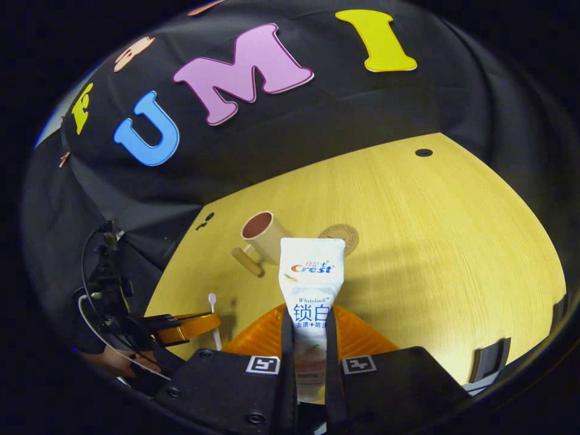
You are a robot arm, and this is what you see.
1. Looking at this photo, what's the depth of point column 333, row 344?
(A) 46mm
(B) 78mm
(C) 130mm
B
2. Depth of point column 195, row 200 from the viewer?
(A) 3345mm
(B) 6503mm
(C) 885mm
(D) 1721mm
C
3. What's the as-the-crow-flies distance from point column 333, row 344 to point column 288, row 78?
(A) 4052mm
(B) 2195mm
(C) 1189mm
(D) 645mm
D
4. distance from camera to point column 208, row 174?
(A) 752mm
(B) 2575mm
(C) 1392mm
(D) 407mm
A
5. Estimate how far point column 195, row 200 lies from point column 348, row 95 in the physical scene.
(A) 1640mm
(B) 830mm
B
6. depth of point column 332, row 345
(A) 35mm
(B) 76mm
B
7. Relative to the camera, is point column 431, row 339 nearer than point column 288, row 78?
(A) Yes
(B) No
A
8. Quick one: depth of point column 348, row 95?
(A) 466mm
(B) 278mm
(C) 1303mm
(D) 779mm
A
